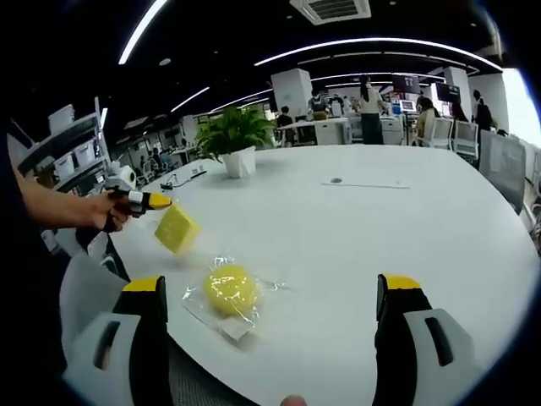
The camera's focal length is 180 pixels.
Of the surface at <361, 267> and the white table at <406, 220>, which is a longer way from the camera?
The white table at <406, 220>

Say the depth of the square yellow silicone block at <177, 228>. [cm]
32.8 cm

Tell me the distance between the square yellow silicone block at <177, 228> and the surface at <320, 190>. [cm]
41.0 cm

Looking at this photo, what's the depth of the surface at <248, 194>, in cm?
62.0 cm

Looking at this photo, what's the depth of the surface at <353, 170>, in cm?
62.1 cm

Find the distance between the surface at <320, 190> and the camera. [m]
0.531 m

